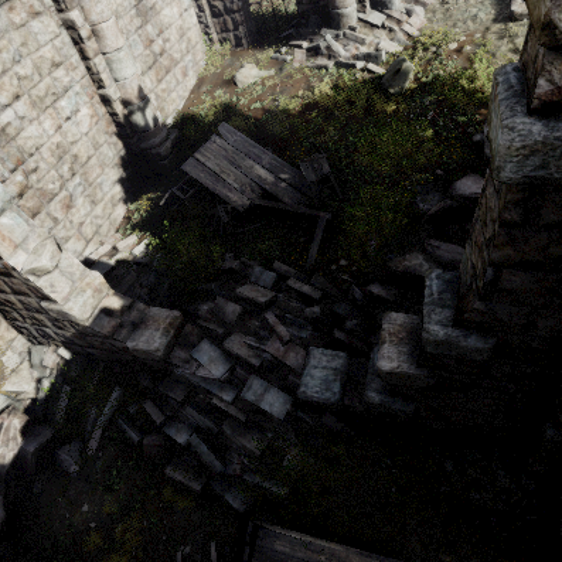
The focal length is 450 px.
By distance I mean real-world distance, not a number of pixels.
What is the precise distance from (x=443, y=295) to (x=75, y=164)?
787 cm

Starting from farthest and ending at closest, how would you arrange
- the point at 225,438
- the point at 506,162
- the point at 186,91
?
the point at 186,91 > the point at 225,438 > the point at 506,162

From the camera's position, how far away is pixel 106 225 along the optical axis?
1040 centimetres

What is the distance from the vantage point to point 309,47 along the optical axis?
38.7ft

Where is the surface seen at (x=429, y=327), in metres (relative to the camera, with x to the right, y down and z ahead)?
(1.46, 0.43, 4.62)

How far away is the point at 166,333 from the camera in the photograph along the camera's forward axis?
752cm

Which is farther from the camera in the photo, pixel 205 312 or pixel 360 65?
pixel 360 65

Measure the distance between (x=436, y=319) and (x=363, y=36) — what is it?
9.48 meters

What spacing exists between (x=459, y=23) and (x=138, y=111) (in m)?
8.44

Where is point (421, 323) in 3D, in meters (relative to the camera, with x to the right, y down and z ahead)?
(1.71, 0.48, 5.75)

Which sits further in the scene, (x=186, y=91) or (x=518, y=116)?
(x=186, y=91)

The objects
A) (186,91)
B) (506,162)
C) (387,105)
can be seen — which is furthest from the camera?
(186,91)

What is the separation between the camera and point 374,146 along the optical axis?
9773 mm

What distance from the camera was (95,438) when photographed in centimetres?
825

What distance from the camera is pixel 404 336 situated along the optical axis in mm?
5680

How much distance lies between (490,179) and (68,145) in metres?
8.27

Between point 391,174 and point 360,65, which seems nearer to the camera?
point 391,174

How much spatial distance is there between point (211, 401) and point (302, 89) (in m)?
7.99

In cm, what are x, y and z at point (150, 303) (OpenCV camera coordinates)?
(-262, 41, 917)

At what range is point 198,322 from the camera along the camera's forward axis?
816 cm

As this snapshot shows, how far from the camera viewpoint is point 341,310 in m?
7.92

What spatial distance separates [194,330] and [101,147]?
4956 millimetres

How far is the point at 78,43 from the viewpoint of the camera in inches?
336
